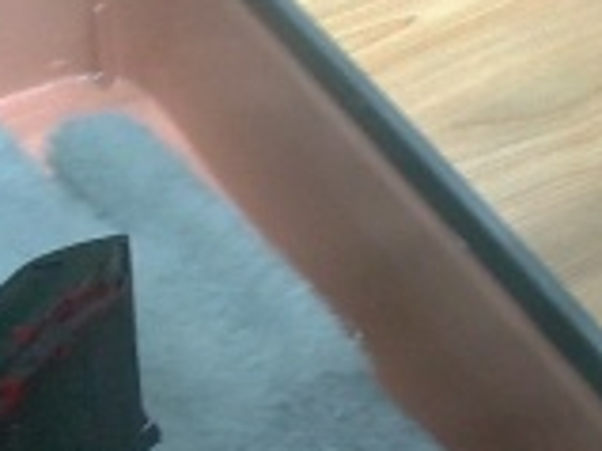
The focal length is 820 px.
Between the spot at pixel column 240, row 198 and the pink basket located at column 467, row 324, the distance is 10.7 centimetres.
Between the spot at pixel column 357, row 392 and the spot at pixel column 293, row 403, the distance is 1.5 centimetres.
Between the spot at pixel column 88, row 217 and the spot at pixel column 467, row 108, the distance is 17.4 centimetres.
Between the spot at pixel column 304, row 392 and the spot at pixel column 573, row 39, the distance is 24.3 centimetres.
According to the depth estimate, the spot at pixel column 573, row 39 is 35.3 centimetres from the camera.
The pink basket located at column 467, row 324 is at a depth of 19.2 centimetres.
